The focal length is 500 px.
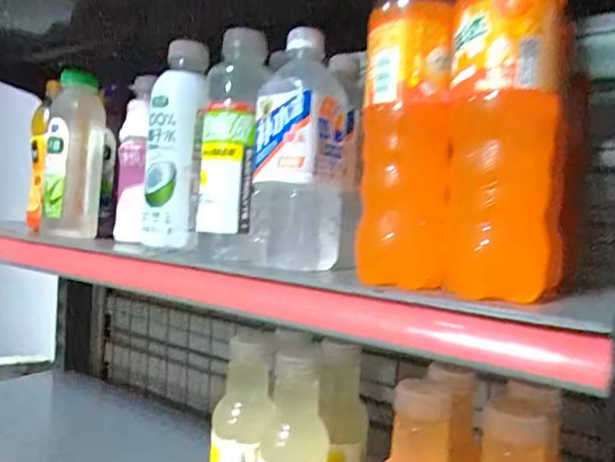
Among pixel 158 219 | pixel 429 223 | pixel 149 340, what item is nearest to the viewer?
pixel 429 223

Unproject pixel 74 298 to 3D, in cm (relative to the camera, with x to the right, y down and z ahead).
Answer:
(-46.1, 13.3, 98.3)

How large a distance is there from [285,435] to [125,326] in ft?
2.072

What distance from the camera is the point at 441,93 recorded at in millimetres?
317

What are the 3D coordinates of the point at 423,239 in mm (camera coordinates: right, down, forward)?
(75, 6, 323)

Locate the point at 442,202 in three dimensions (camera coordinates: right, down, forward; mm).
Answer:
(85, -18, 312)

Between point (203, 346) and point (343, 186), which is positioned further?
point (203, 346)

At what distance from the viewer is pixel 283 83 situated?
39.7 cm

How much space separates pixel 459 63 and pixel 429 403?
0.235m

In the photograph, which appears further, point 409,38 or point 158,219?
point 158,219

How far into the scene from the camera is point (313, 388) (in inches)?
17.57

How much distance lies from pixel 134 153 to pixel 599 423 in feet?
1.793

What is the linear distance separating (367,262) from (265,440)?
0.732 ft

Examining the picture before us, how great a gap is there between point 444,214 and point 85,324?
35.19 inches

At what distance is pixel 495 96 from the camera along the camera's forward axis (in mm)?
291

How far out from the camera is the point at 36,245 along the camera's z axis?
0.524m

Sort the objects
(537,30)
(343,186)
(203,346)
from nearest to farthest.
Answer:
1. (537,30)
2. (343,186)
3. (203,346)

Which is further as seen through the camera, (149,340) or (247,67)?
(149,340)

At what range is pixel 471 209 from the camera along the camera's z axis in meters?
0.302

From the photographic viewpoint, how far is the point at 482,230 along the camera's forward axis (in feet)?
0.978

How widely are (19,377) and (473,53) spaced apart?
36.47 inches

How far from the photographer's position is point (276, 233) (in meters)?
0.406

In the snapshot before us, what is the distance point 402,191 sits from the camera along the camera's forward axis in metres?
0.327
